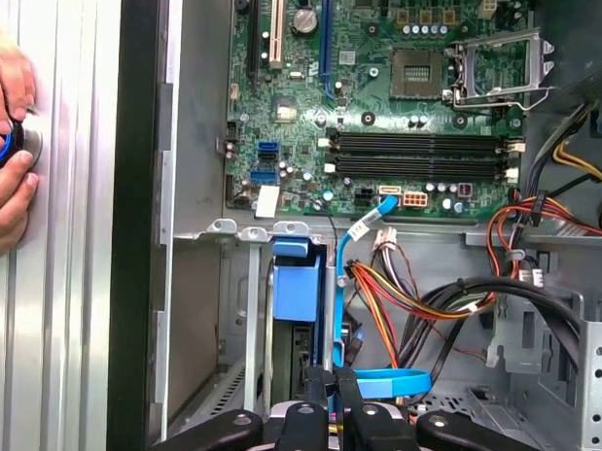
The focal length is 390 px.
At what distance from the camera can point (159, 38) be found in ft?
0.582

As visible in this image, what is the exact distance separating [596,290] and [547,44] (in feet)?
0.607

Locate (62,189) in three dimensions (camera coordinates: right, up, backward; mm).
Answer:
(-229, 35, -369)

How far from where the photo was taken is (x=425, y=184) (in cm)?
31.3

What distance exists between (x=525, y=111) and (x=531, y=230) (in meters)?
0.104

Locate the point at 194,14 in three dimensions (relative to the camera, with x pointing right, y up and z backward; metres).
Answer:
(-0.073, 0.145, -0.265)

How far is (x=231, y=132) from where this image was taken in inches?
12.80

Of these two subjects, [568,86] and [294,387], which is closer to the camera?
[294,387]

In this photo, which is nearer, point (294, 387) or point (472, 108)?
point (294, 387)

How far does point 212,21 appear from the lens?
11.73 inches

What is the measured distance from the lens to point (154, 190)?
0.585 feet

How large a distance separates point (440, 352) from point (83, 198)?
355mm

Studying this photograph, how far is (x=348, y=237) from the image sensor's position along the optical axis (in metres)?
0.277

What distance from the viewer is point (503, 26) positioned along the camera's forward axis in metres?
0.309

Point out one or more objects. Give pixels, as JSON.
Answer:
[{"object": "blue flat cable", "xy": [381, 381]}]

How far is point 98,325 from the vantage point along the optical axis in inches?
14.32

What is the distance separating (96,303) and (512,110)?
405mm

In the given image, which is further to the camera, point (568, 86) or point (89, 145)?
point (89, 145)
